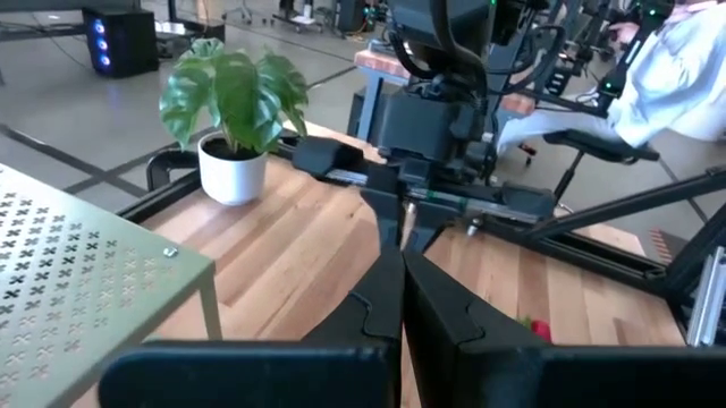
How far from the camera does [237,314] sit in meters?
0.398

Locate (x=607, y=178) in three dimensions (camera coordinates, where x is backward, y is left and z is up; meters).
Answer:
(-3.023, -2.014, 0.237)

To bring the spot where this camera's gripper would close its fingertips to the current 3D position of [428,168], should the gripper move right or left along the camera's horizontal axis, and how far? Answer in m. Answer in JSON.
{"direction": "right", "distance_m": 0.033}

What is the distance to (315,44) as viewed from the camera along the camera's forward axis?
16.317ft

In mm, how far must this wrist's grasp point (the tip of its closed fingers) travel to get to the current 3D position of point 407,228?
180

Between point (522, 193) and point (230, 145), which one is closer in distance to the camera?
point (522, 193)

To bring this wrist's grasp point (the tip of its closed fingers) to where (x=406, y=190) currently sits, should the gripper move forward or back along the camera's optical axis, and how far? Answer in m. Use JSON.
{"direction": "forward", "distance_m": 0.154}

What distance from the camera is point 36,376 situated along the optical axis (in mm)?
173

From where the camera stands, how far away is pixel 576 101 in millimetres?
1511

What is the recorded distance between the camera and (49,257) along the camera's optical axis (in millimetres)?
229

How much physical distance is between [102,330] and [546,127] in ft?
5.728

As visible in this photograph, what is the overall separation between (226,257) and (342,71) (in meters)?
4.112

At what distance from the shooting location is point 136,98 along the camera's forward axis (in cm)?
283.1

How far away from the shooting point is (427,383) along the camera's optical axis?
0.250 feet

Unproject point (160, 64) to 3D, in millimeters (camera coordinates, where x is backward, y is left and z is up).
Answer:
(-3504, 1973, 1380)

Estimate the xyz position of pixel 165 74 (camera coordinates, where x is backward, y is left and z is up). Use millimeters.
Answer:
(-3331, 1832, 1217)

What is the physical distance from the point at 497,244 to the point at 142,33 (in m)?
3.625

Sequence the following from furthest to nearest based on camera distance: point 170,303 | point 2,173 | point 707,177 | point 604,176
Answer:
point 604,176
point 707,177
point 2,173
point 170,303

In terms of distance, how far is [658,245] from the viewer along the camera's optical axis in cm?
236.3

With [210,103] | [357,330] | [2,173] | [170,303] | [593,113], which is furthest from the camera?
[593,113]

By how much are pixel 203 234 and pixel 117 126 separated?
2477mm

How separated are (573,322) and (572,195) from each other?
2493mm

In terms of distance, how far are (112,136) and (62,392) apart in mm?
2660

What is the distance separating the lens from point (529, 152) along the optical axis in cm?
304.0

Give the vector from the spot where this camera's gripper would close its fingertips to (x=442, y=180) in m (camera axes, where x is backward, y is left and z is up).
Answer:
(-0.151, -0.045, 0.038)

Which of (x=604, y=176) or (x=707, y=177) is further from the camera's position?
(x=604, y=176)

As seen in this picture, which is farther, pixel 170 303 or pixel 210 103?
pixel 210 103
